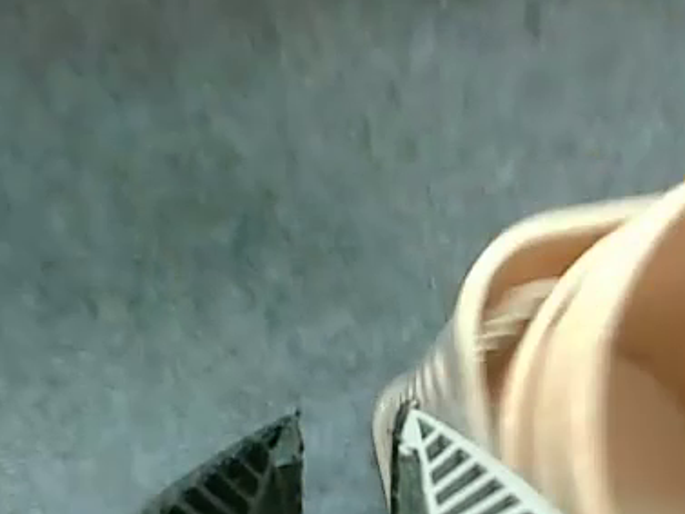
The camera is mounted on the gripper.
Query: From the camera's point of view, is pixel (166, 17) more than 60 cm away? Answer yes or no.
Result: no
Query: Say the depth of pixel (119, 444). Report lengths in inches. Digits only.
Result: 11.0
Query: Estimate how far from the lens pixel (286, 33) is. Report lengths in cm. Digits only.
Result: 31.4
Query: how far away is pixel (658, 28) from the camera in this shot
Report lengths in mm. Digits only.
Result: 307
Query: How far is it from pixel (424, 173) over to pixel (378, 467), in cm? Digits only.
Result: 10.6
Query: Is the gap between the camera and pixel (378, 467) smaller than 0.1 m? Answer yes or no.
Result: no
